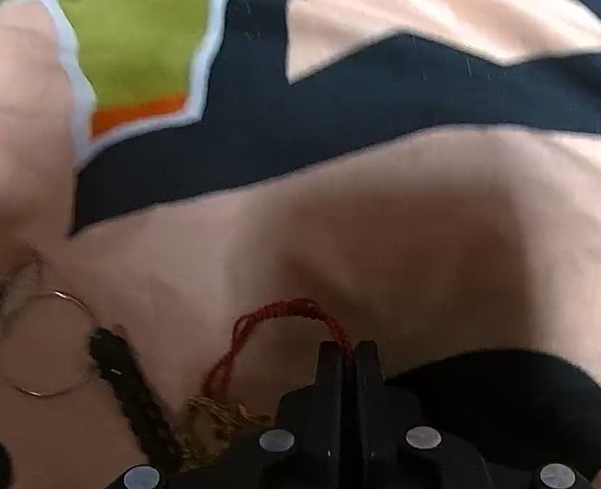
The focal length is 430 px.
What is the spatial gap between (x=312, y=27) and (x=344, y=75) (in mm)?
29

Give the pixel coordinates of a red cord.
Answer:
[301,307]

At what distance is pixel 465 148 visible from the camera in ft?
0.454

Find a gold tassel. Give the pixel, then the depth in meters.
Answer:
(219, 420), 0.127 meters

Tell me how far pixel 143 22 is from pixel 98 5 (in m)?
0.046

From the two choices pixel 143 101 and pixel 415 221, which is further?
pixel 143 101

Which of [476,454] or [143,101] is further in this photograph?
[143,101]

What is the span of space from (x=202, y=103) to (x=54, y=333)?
11.2cm

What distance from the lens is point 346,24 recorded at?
163 mm

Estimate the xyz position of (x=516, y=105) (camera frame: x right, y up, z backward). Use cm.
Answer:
(7.9, 5.2, -14.0)

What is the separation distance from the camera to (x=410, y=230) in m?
0.132

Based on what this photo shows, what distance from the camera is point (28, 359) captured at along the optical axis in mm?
138

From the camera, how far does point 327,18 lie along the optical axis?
16.5cm

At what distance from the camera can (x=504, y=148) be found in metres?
0.134

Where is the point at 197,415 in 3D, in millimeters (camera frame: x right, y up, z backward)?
(-34, -54, -129)

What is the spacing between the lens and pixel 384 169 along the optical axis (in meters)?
0.144

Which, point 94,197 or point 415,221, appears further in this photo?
point 94,197

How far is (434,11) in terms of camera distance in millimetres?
161

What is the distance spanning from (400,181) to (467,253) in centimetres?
3.5
